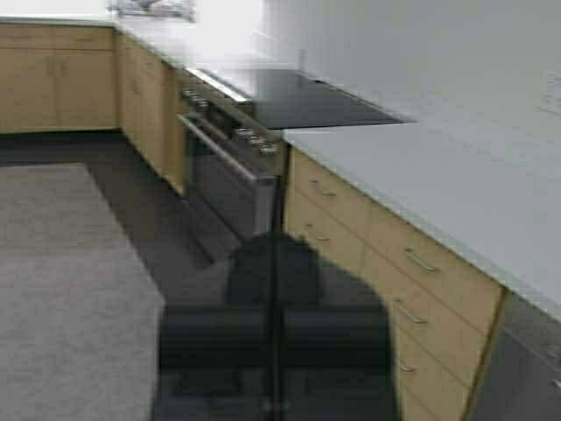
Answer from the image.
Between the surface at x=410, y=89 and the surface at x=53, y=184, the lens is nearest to the surface at x=410, y=89.
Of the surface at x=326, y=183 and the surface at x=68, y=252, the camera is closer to the surface at x=326, y=183.
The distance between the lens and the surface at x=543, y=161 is 5 feet.
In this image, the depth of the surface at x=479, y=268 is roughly 4 feet.
